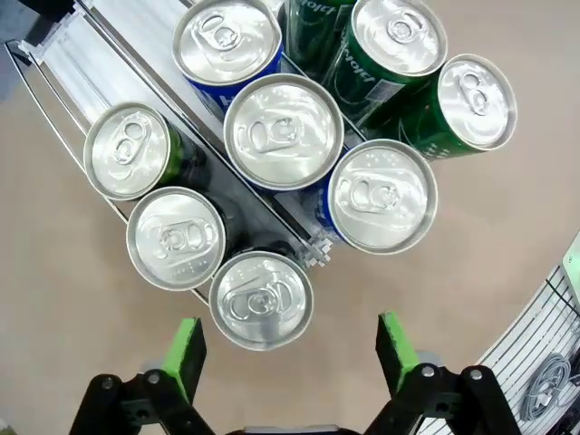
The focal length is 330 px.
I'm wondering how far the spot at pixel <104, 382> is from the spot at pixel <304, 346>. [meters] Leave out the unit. 0.225
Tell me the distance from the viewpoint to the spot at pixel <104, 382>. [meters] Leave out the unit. 0.091
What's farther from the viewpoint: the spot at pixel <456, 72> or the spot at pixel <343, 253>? spot at pixel <343, 253>
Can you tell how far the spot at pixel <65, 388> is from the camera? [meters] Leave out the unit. 0.283
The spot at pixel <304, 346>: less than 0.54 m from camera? Yes.
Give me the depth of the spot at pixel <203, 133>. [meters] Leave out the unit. 0.270
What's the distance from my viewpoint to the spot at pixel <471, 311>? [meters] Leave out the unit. 0.299
